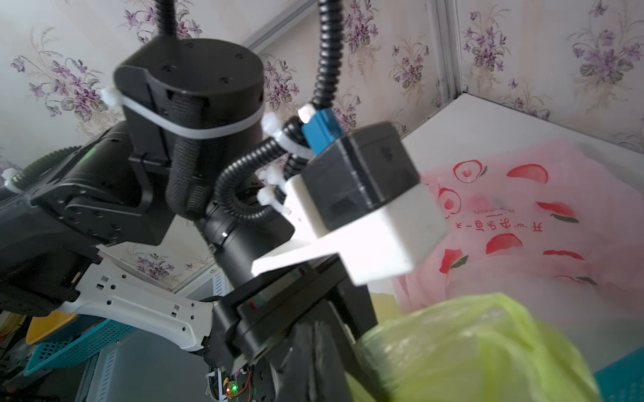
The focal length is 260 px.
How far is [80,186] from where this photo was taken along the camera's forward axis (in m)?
0.163

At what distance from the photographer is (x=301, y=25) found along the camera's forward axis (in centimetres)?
54.3

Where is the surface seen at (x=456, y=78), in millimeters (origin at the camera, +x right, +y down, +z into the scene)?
(374, -320, 734)

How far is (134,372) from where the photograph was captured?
2.103 feet

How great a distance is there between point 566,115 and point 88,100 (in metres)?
0.951

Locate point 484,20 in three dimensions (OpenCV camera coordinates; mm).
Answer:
(358, -372, 576)

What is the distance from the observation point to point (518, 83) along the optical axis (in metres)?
0.598

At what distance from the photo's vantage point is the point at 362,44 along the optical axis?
0.617 meters

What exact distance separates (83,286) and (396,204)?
40.2cm

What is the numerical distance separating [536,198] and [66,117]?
88.0 cm

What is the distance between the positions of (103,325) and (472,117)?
1.050m

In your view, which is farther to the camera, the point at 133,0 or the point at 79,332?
the point at 79,332

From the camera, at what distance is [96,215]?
6.97 inches

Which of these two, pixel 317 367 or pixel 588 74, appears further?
pixel 588 74

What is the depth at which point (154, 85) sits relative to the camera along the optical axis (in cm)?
12.0

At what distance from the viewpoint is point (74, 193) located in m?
0.169

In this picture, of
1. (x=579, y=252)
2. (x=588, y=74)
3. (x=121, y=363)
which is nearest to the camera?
(x=579, y=252)

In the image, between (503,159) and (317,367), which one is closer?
(317,367)

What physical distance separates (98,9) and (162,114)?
487 millimetres

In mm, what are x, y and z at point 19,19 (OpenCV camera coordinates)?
(-486, -272, 384)

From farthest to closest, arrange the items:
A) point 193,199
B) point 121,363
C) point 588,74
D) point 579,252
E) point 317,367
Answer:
point 121,363 → point 588,74 → point 579,252 → point 193,199 → point 317,367

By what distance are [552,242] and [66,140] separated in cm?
89.5

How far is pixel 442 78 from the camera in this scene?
743 millimetres
